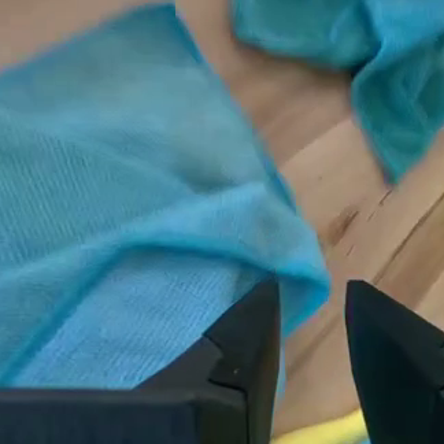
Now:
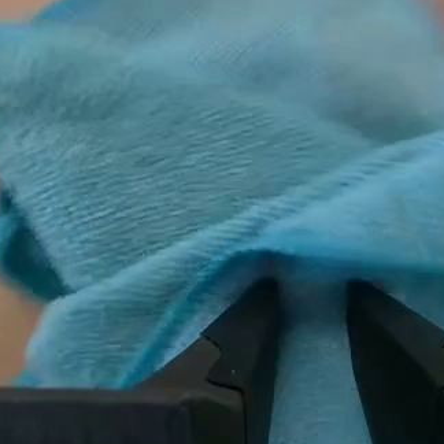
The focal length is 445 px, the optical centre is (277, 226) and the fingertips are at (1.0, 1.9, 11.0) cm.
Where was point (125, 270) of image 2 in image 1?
[34, 261]
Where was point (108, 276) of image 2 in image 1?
[20, 265]
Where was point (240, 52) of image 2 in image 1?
[112, 129]
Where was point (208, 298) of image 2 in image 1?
[100, 280]
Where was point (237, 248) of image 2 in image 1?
[125, 244]
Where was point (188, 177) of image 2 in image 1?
[77, 203]
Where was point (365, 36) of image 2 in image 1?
[197, 130]
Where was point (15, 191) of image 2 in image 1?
out of view
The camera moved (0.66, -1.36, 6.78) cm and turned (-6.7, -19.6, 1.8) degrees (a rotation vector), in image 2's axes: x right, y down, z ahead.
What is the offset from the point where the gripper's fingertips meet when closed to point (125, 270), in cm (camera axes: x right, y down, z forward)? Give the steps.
Same point in image 1: (34, 261)
Lens distortion: small
Without the rotation = (34, 261) rotated by (6.7, 19.6, -1.8) degrees = (207, 212)
Parallax in x = 207 - 125 = 82 px
Pixels from centre = 207 - 277 = -70 px
Depth = (focal length * move right - pixels from centre * move ahead) / parallax = (445 * 0.66 - (-70) * 6.78) / 82 = (293.7 - (-474.6)) / 82 = 768.3 / 82 = 9.4 cm
Right of the camera = (x - centre x) * depth / focal length = (125 - 277) * 9.4 / 445 = -3.2 cm
Down from the camera = (y - centre y) * depth / focal length = (270 - 226) * 9.4 / 445 = 0.9 cm
From the fingertips = (right, down, depth) - fingertips = (-3.2, 0.9, 9.4) - (1.0, 1.9, 11.0) = (-4.2, -1.0, -1.6) cm
Is that point where the fingertips would close? maybe
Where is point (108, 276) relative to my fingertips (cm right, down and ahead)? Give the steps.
Same point in image 1: (20, 265)
Lens distortion: small
Without the rotation = (20, 265) rotated by (6.7, 19.6, -1.8) degrees = (196, 216)
Parallax in x = 196 - 108 = 88 px
Pixels from centre = 196 - 277 = -81 px
Depth = (focal length * move right - pixels from centre * move ahead) / parallax = (445 * 0.66 - (-81) * 6.78) / 88 = (293.7 - (-549.18)) / 88 = 842.88 / 88 = 9.6 cm
Right of the camera = (x - centre x) * depth / focal length = (108 - 277) * 9.6 / 445 = -3.6 cm
Down from the camera = (y - centre y) * depth / focal length = (276 - 226) * 9.6 / 445 = 1.1 cm
From the fingertips = (right, down, depth) - fingertips = (-3.6, 1.1, 9.6) - (1.0, 1.9, 11.0) = (-4.6, -0.8, -1.4) cm
Is that point where the fingertips would close? maybe
